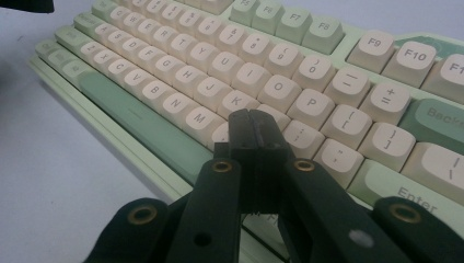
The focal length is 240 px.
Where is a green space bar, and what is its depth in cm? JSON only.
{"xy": [181, 152], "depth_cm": 11.8}
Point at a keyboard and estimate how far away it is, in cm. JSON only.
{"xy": [155, 65], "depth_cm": 15.1}
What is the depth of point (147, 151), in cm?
12.7
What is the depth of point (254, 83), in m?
0.129
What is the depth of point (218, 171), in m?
0.071
